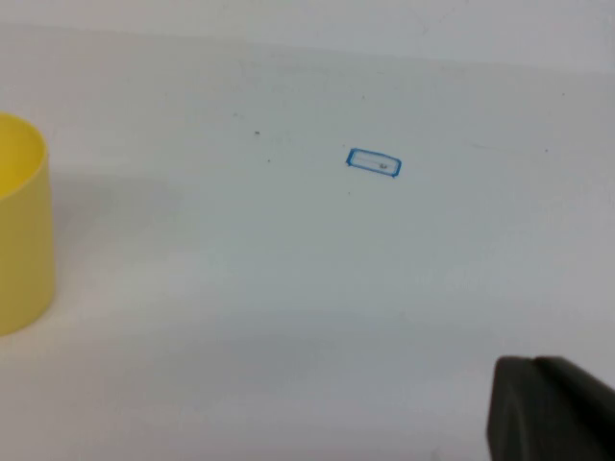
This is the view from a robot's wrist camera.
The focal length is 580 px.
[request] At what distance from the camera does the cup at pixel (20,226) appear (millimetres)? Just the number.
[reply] 244
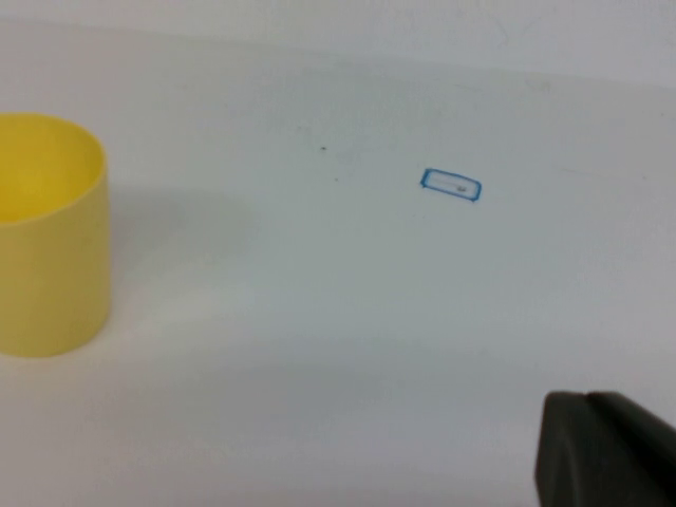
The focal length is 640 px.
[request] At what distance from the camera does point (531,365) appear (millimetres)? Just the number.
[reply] 318
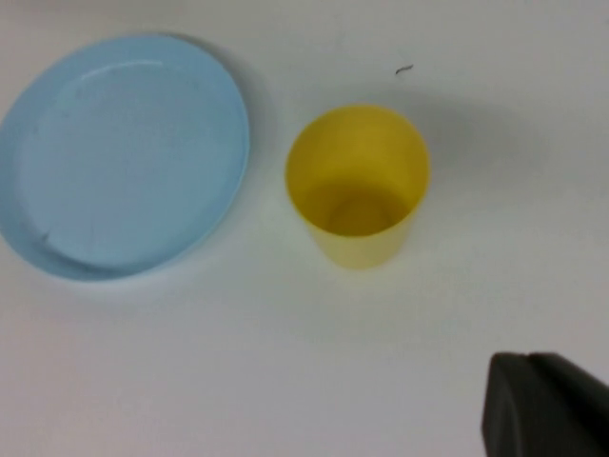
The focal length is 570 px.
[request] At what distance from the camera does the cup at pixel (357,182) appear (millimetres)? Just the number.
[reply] 385
